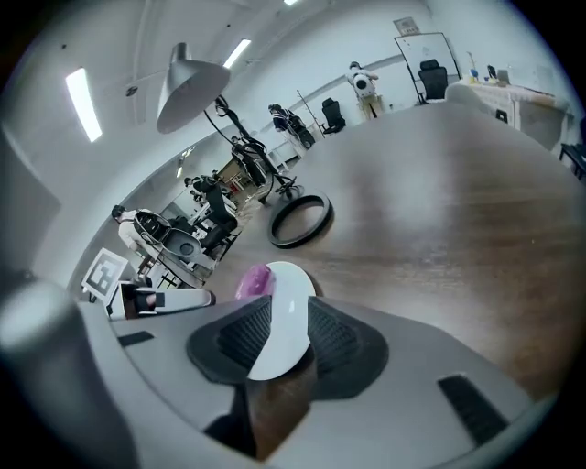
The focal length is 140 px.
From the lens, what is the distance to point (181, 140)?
2596 mm

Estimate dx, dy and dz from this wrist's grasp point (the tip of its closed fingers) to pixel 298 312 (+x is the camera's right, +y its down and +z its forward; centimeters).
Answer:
(1.3, 4.1, 4.1)

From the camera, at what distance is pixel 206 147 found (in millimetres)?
3844

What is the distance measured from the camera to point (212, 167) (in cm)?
420.1

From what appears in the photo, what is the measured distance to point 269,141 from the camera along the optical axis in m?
4.033

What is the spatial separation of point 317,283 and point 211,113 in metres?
4.999

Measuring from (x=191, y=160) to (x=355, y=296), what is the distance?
5.615 metres

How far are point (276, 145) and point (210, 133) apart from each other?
203.1 centimetres

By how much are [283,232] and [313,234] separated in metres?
0.079

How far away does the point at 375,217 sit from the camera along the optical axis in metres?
0.180

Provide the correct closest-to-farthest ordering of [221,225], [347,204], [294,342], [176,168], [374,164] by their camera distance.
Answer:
[294,342]
[347,204]
[374,164]
[221,225]
[176,168]

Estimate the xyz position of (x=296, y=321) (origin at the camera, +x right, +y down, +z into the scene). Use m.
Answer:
(0.004, 0.104, 0.143)

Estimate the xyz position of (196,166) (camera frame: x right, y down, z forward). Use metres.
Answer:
(-3.272, -2.220, 3.916)

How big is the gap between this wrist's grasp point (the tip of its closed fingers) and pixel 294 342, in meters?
0.078

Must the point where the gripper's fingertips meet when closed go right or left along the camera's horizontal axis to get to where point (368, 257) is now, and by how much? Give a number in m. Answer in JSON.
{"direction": "right", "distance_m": 0.096}

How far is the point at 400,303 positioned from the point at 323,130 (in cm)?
416.6

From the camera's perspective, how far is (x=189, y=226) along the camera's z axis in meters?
2.606

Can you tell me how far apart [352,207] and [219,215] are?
193.7cm

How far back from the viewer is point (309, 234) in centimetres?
22.5

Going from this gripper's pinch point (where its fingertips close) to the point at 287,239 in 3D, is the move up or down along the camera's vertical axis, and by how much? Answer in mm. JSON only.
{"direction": "up", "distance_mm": 38}

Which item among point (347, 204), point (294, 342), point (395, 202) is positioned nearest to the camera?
point (294, 342)

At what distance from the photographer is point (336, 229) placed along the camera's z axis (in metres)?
0.210

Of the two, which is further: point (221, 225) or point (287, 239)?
point (221, 225)

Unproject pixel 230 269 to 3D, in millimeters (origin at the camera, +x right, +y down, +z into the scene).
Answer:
(-151, 93, 313)

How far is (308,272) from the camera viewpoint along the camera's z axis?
18.6 cm

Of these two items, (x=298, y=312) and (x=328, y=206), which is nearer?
(x=298, y=312)
